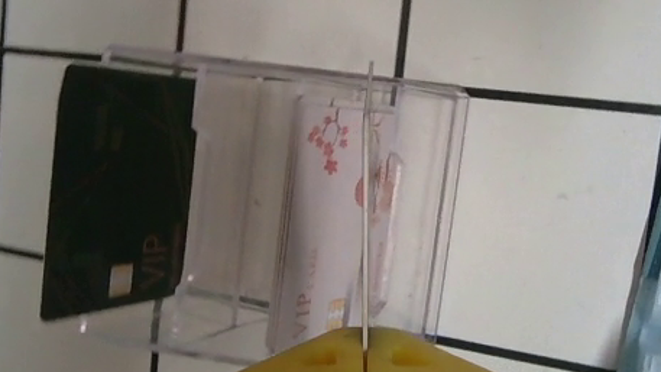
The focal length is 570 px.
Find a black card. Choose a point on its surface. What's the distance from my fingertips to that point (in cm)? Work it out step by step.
Where the fingertips would meet: pixel (361, 359), depth ≈ 9.4 cm
Black card: pixel (126, 139), depth ≈ 19.7 cm
Forward = object depth - fingertip depth = 19.7 - 9.4 = 10.3 cm
Right of the fingertips ≈ -8.0 cm
Down from the fingertips ≈ -3.8 cm
Straight-line distance = √(forward² + right² + down²) = √(10.3² + (-8.0)² + (-3.8)²) = 13.6 cm
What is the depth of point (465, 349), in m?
0.23
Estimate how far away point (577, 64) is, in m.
0.21
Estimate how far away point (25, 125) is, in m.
0.28
